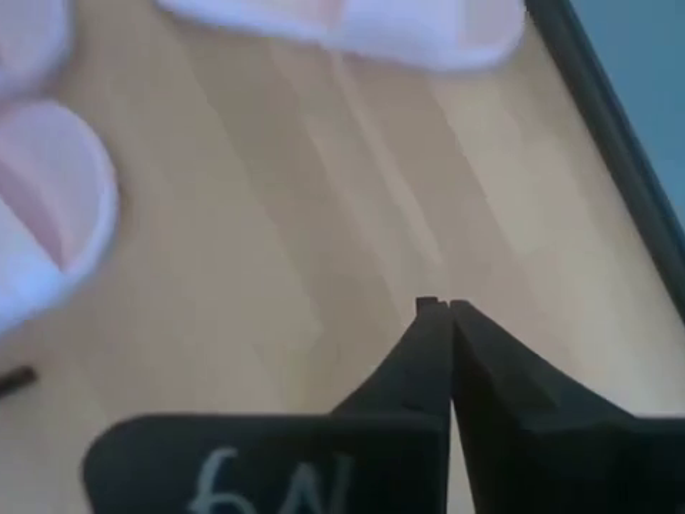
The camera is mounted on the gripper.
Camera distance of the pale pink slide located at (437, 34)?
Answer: approx. 0.302 m
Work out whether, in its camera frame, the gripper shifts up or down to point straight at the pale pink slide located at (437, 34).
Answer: up
